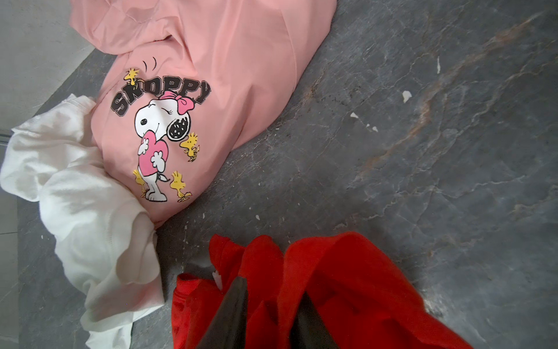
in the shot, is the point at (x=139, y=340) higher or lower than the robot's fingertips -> The point at (x=139, y=340) is lower in the shot.
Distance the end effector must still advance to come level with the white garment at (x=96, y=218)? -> Still 118 millimeters.
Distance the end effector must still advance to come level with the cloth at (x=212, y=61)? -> Still 211 millimeters.
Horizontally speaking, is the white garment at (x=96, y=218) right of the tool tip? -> no
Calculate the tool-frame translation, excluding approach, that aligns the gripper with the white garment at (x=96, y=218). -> It's 193 millimeters left and 55 millimeters down.
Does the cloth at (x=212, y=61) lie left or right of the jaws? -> Confirmed: left.
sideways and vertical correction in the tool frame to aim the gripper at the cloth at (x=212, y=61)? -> Shift 64 millimeters left and 96 millimeters up.
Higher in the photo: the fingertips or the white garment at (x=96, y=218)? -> In the photo, the white garment at (x=96, y=218) appears higher than the fingertips.
